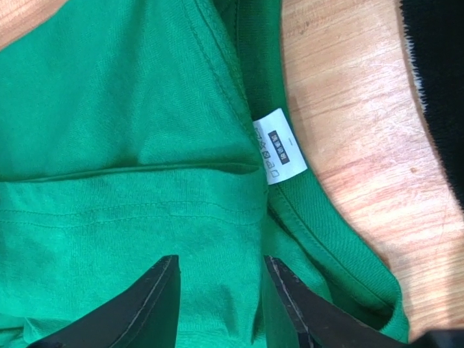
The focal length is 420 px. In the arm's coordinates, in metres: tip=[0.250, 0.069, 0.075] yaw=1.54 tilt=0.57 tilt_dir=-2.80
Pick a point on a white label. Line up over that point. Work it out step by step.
White label: at (285, 164)
Where the gripper would land: (239, 228)
Gap right in the picture ≈ 0.018 m
Gap up in the picture ≈ 0.026 m
Picture right, in the arm's axes = (cos(yaw), sin(yaw)) = (cos(1.54), sin(1.54)) = (0.031, 1.000)
Picture up, in the arm's axes = (-sin(yaw), cos(yaw)) = (-1.000, 0.031)
Move = gap right × picture right + gap up × picture up = 0.018 × (0.031, 1.000) + 0.026 × (-1.000, 0.031) = (-0.025, 0.019) m
Goal = tip + move = (0.250, 0.069) + (-0.025, 0.019) = (0.225, 0.088) m
Distance to move = √((-0.025)² + 0.019²) = 0.031 m
Lined up before the move (within 0.02 m)? 0.031 ≥ 0.02, so no
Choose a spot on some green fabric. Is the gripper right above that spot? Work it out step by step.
Green fabric: at (91, 127)
Where the gripper would land: (239, 228)
Gap right in the picture ≈ -0.067 m
Gap up in the picture ≈ 0.041 m
Picture right, in the arm's axes = (cos(yaw), sin(yaw)) = (cos(1.54), sin(1.54)) = (0.031, 1.000)
Picture up, in the arm's axes = (-sin(yaw), cos(yaw)) = (-1.000, 0.031)
Move = gap right × picture right + gap up × picture up = -0.067 × (0.031, 1.000) + 0.041 × (-1.000, 0.031) = (-0.043, -0.066) m
Goal = tip + move = (0.250, 0.069) + (-0.043, -0.066) = (0.207, 0.003) m
Distance to move = √((-0.043)² + (-0.066)²) = 0.079 m
Lined up (within 0.02 m)? 0.079 ≥ 0.02, so no
